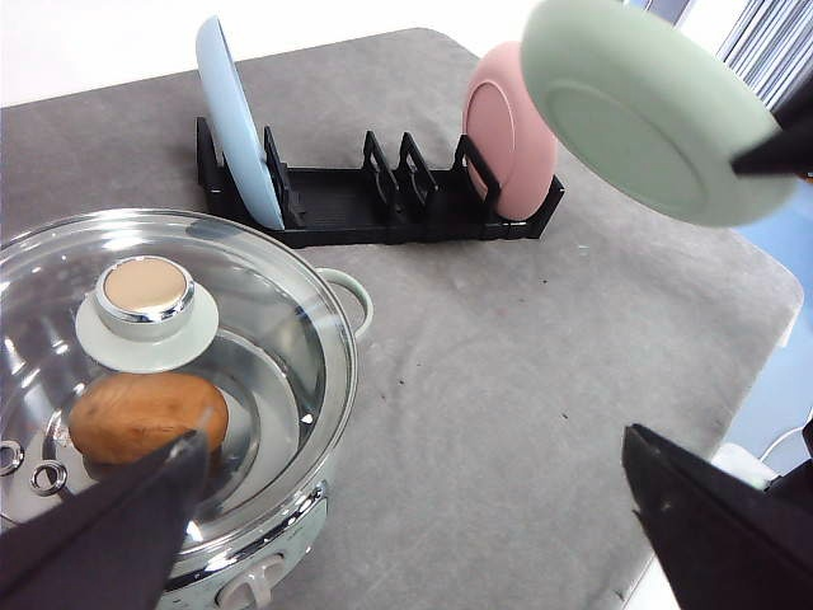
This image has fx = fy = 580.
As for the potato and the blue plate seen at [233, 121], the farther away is the blue plate.
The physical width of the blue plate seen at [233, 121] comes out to 0.031 m.
